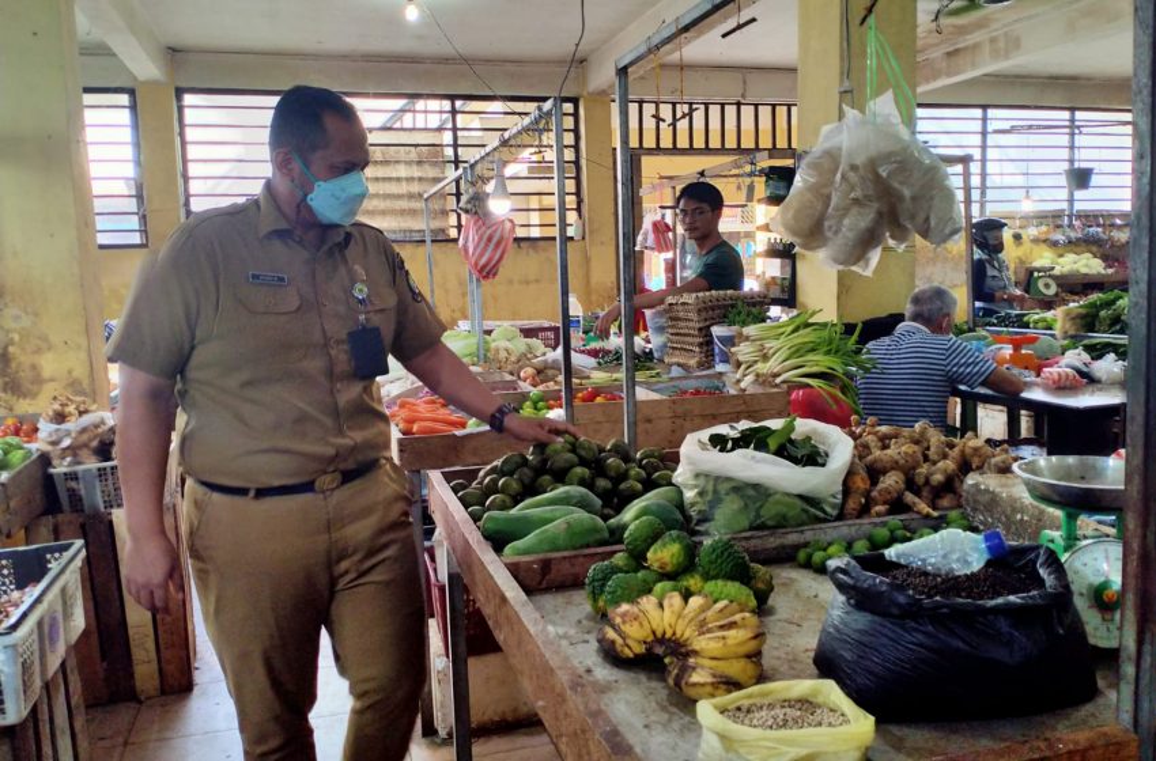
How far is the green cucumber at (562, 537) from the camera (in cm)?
222.3
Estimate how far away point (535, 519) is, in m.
2.316
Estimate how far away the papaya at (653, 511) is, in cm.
228.3
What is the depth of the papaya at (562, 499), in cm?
248.4
